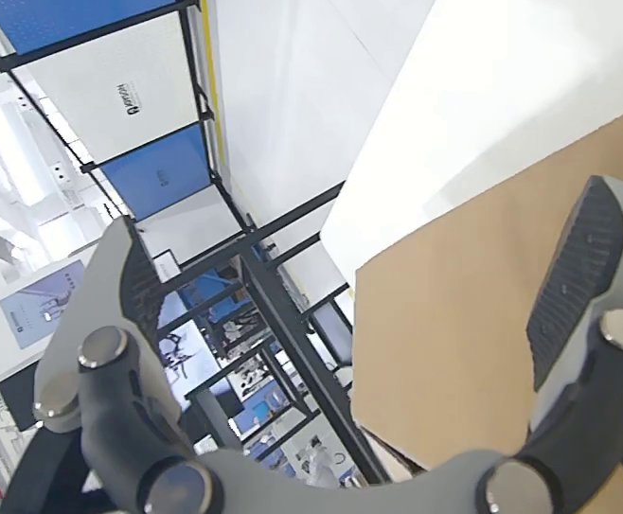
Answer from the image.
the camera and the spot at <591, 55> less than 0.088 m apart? no
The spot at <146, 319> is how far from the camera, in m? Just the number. 0.106
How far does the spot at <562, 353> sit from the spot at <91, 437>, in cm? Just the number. 7.6
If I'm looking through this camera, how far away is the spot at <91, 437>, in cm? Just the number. 7.7
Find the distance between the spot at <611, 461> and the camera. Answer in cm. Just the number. 6.3
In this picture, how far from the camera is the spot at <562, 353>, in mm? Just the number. 80
